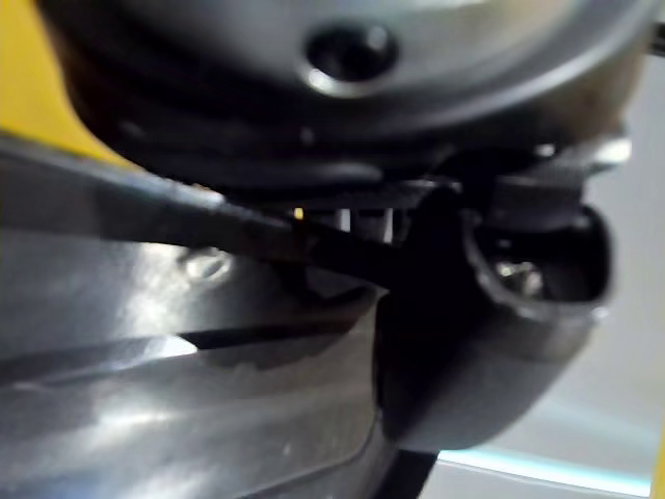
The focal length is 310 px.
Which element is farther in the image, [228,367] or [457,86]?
[228,367]

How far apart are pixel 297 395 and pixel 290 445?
16mm

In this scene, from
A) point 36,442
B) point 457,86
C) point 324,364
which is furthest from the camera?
point 324,364

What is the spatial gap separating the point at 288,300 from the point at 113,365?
41mm

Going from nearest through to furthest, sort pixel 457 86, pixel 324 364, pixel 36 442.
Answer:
pixel 457 86, pixel 36 442, pixel 324 364

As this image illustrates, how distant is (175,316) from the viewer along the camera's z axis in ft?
0.244

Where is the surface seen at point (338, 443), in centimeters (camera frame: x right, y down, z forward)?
(-0.3, 5.9, 10.4)

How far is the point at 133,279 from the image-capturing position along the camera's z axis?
0.064m

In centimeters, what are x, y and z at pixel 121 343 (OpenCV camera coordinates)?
(-5.0, 1.7, 6.8)

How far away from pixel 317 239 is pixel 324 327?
0.030 m

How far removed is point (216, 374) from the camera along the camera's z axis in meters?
0.081

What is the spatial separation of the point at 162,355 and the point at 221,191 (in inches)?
1.82

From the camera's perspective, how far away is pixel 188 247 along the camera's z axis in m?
0.067

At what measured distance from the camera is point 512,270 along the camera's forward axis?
46mm

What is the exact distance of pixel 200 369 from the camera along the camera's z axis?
0.079 m

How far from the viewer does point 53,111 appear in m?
0.131

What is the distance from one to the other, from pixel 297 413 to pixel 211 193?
6.8 centimetres

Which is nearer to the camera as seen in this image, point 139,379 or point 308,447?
point 139,379

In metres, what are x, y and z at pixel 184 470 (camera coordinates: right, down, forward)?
(-0.040, 0.051, 0.078)

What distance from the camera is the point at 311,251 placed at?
7.1 centimetres

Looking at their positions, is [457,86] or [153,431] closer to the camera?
[457,86]

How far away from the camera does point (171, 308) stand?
2.88 inches
